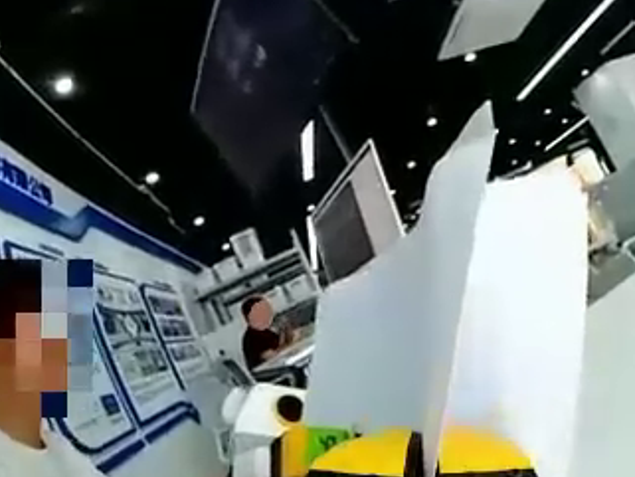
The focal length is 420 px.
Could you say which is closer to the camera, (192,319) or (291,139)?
(291,139)

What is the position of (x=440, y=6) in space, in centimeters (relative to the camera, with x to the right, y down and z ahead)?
(93.8, -198.7, 304.6)

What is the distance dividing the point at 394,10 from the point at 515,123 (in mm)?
2867

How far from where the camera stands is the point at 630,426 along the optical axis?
0.635 feet

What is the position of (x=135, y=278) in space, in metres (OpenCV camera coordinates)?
(-1.621, 0.332, 3.413)

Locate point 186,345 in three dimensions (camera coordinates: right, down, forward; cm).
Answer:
(-132.7, 102.3, 389.6)

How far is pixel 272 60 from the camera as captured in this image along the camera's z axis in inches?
28.82

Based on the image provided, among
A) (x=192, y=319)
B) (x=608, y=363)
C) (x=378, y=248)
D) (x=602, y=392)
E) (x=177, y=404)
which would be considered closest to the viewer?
(x=602, y=392)

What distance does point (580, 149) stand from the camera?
185.79 inches

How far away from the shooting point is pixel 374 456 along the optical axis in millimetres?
96

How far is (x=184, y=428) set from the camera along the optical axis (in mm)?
2806

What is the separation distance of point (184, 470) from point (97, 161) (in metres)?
2.514

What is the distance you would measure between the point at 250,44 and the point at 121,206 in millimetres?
3412

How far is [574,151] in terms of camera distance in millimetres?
4724

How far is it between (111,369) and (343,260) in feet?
6.939

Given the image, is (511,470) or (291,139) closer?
(511,470)

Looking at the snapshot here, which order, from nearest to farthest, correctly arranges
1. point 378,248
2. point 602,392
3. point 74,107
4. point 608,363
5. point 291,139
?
point 602,392 → point 608,363 → point 378,248 → point 291,139 → point 74,107

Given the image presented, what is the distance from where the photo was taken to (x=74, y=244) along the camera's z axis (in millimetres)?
2509

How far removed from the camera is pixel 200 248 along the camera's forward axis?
575.4 centimetres

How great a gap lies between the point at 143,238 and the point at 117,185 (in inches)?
24.34

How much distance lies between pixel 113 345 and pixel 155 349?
679mm

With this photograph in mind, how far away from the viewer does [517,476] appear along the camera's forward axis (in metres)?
0.078

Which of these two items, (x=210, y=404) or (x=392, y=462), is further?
(x=210, y=404)
